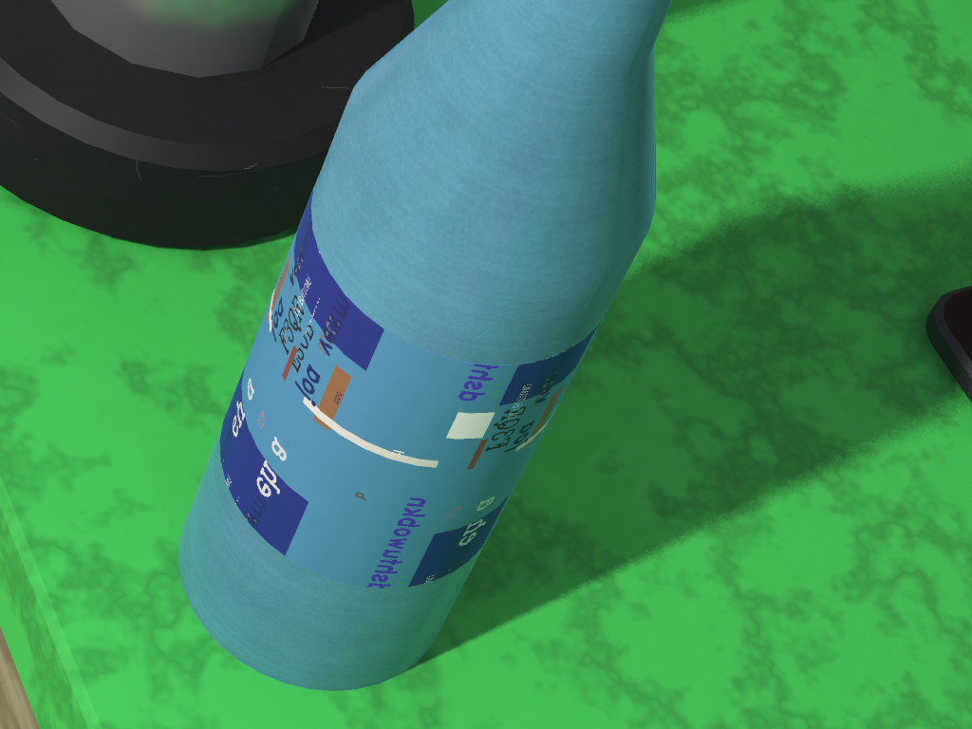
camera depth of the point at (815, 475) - 72.7 centimetres
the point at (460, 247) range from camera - 54.2 centimetres
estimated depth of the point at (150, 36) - 68.7 centimetres
